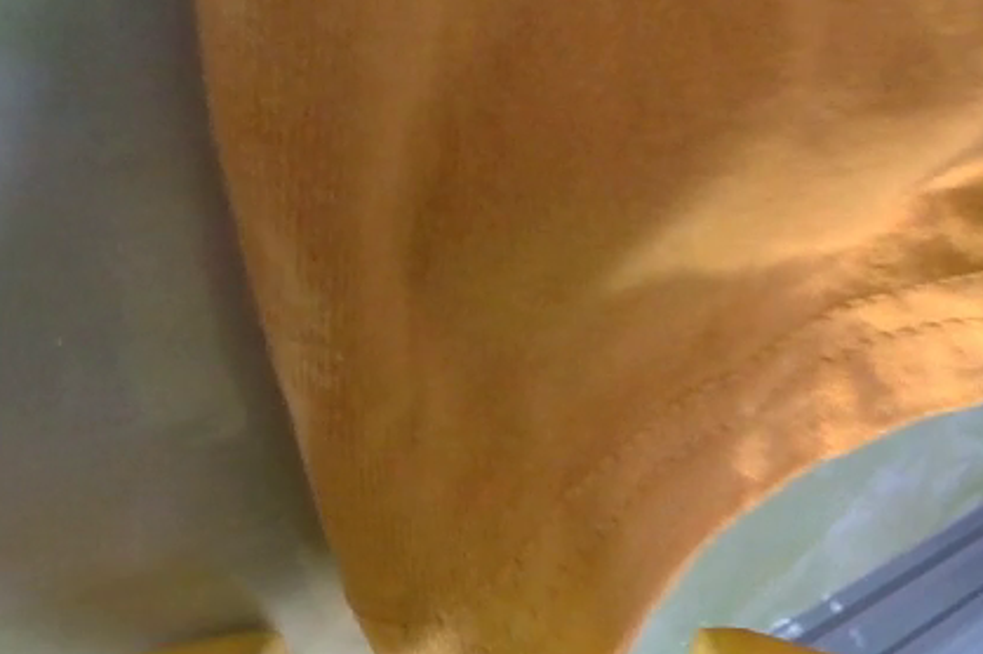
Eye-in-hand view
Q1. how much left or right till im lined up with the fabric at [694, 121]
Answer in a sentence.
A1. The TCP must translate sideways to align with the fabric, by 1.8 cm right.

Q2. Say the depth of the fabric. Answer in a sentence.
A2. The fabric sits 8.0 cm from the camera.

Q3. In the image, to point at the fabric, up or down for the end effector? Answer in a sentence.
A3. In the wrist camera image, pointing straight at the fabric requires the gripper to move up.

